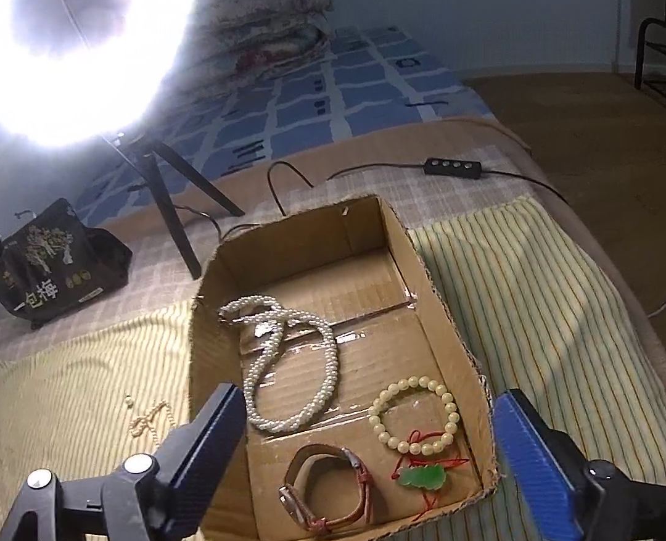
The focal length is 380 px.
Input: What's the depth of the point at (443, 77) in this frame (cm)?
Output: 73.8
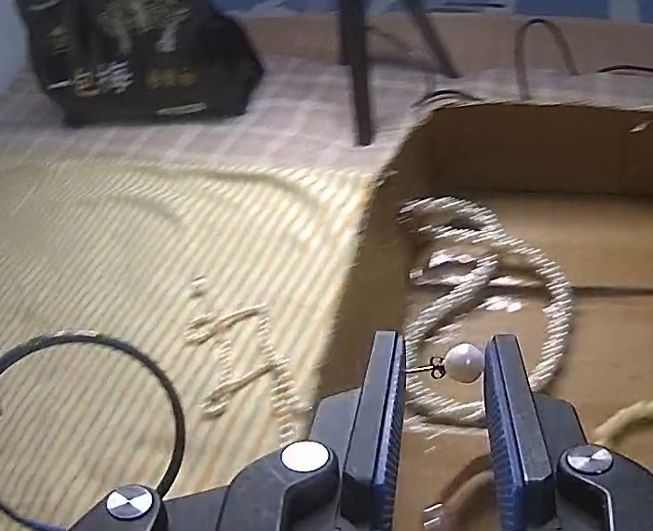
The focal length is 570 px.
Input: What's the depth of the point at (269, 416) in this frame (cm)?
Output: 28.6
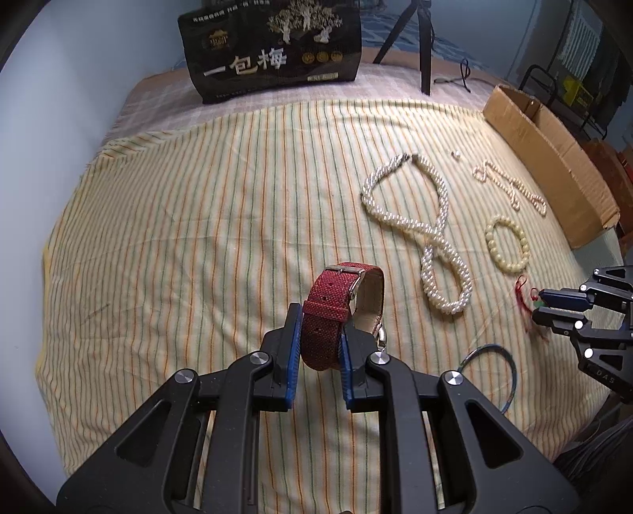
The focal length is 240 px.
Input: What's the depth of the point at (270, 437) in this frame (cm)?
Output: 12.1
